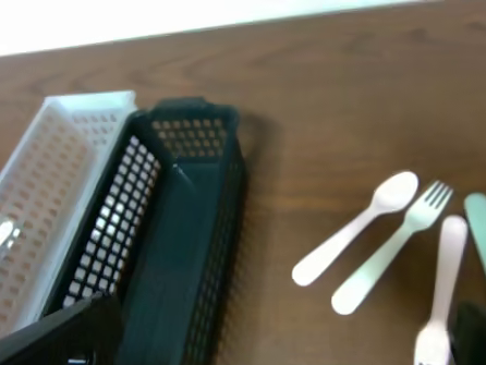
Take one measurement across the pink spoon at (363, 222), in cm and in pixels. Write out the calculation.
Real size ~ 16.6 cm
Edges: (298, 285), (415, 174)
Size in the image = sqrt((415 - 298)**2 + (285 - 174)**2) = 161 px
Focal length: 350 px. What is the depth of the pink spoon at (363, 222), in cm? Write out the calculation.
Distance from the camera = focal length * real size / size in the image = 350 * 16.6 / 161 = 36.1 cm
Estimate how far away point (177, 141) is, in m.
0.393
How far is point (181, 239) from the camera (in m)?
0.379
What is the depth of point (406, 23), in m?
0.493
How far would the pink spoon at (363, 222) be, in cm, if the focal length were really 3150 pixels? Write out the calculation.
Distance from the camera = focal length * real size / size in the image = 3150 * 16.6 / 161 = 324.8 cm
